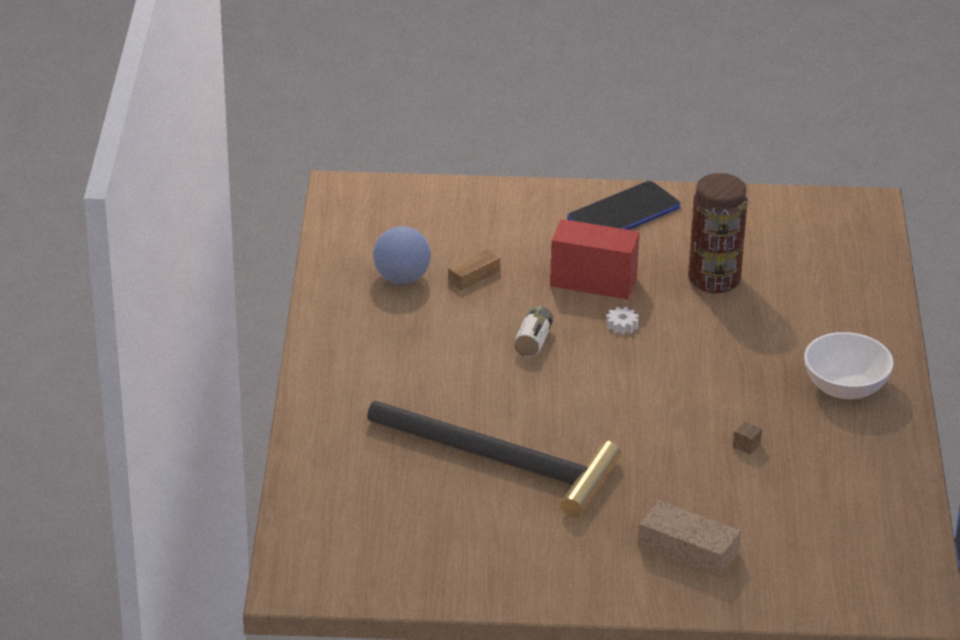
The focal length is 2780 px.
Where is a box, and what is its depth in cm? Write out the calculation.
Position in the image: (689, 538)
Endpoints: (642, 520), (735, 555)
Apparent size = sqrt((735 - 642)^2 + (555 - 520)^2) = 99 px
True size ≈ 10.8 cm
Depth = focal length * true size / apparent size = 2780 * 10.8 / 99 = 303.3 cm
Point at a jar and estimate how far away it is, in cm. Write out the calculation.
Position in the image: (717, 233)
Endpoints: (713, 292), (722, 173)
Apparent size = sqrt((722 - 713)^2 + (292 - 173)^2) = 119 px
True size ≈ 15.0 cm
Depth = focal length * true size / apparent size = 2780 * 15.0 / 119 = 350.4 cm
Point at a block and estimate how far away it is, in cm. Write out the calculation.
Position in the image: (474, 269)
Endpoints: (449, 282), (499, 257)
Apparent size = sqrt((499 - 449)^2 + (282 - 257)^2) = 56 px
True size ≈ 7.2 cm
Depth = focal length * true size / apparent size = 2780 * 7.2 / 56 = 357.4 cm
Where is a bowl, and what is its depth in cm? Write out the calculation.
Position in the image: (848, 364)
Endpoints: (805, 365), (892, 365)
Apparent size = 892 - 805 = 87 px
True size ≈ 10.2 cm
Depth = focal length * true size / apparent size = 2780 * 10.2 / 87 = 325.9 cm
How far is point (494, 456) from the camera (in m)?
3.150
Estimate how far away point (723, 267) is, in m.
3.397
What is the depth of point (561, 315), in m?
3.387
